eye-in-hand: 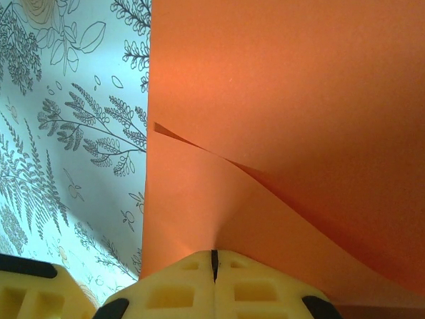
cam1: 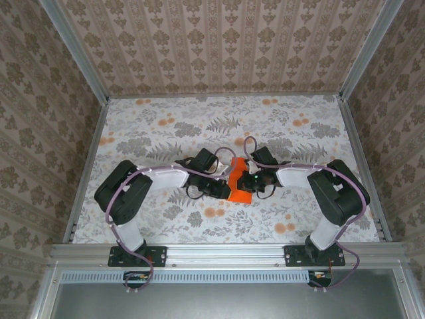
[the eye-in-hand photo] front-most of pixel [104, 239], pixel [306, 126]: Pixel [306, 126].
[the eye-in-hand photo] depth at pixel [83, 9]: 10 cm.
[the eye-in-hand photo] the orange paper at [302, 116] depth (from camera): 7 cm.
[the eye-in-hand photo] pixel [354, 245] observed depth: 7 cm.
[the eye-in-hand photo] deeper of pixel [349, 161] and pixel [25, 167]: Pixel [25, 167].
